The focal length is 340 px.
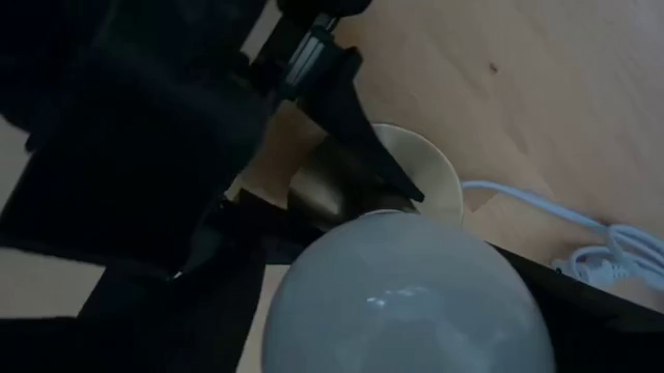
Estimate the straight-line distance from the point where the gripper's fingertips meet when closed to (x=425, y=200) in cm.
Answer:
10.0

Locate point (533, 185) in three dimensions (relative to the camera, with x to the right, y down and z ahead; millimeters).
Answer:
(116, -1, 196)

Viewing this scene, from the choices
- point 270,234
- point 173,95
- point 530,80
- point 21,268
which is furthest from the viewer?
point 21,268

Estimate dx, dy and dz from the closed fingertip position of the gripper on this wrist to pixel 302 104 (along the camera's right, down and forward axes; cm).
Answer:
(-2.4, -5.3, 3.0)

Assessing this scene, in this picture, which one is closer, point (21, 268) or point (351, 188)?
point (351, 188)

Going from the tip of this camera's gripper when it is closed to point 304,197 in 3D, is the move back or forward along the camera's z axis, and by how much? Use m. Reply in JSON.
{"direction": "forward", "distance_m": 0.088}

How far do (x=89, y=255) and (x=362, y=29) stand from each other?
0.532ft

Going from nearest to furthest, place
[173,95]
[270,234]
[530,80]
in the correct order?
[173,95]
[270,234]
[530,80]

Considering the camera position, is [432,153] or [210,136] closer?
[210,136]

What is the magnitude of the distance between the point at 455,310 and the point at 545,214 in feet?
0.554

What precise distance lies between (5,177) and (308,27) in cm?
21.7

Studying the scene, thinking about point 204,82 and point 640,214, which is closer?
point 204,82

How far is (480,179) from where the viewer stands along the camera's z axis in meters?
0.196

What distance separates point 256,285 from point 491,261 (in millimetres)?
65

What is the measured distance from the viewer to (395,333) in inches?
2.58

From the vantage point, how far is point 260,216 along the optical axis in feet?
0.466

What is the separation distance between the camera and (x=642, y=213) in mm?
197

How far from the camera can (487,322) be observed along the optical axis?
6.5cm

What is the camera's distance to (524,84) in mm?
182

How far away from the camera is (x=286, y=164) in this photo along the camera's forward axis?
0.656 feet

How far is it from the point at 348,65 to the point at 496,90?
101 mm

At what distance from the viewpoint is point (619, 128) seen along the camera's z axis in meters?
0.186

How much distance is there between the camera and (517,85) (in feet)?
0.599

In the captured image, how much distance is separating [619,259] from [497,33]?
15.7cm

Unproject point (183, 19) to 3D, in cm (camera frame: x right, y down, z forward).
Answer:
(-2.7, -3.0, 6.0)

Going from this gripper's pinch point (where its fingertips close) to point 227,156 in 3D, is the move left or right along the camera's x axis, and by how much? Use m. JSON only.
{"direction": "left", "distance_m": 0.034}

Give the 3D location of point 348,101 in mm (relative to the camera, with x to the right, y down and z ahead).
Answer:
(6, -35, 135)
